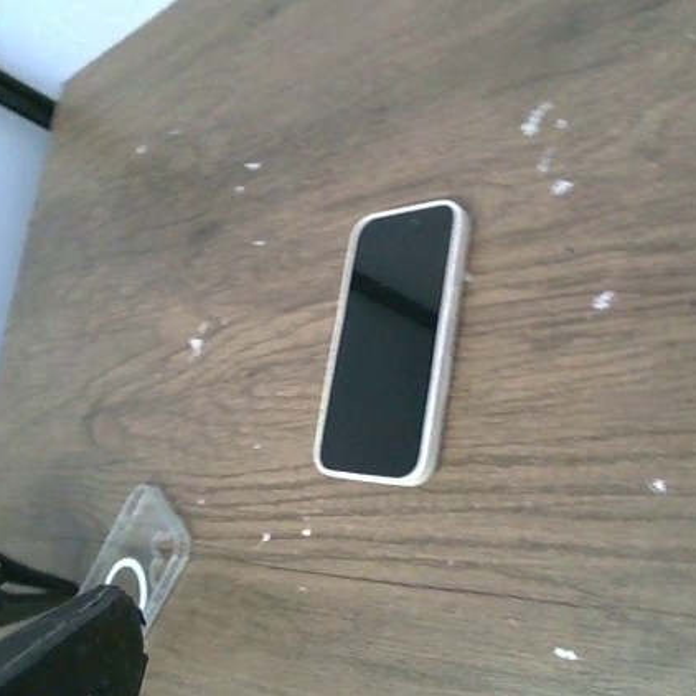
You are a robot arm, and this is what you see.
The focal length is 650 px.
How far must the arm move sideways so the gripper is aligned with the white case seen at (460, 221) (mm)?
Estimate: 20 mm right.
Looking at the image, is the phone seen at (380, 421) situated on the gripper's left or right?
That's left.
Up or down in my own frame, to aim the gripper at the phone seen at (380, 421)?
You'd move down.
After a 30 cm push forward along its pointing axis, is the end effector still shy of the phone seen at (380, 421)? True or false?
False
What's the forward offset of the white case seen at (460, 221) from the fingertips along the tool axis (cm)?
About 26.7 cm along the axis.
